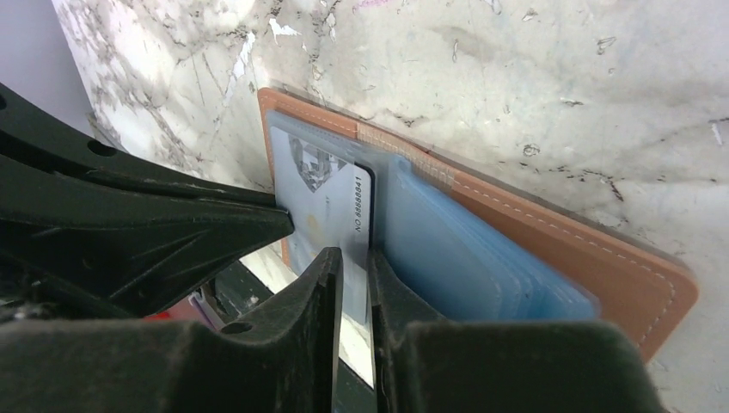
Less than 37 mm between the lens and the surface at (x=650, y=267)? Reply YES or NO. NO
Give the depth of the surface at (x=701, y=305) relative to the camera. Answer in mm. It's about 79 mm away.
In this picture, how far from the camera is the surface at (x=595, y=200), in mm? Approximately 86 mm.
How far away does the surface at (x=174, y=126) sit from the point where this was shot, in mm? The surface at (x=174, y=126) sits about 287 mm away.
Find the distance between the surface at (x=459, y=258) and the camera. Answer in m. The depth is 0.111 m.
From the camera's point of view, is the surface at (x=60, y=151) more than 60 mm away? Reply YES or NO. YES
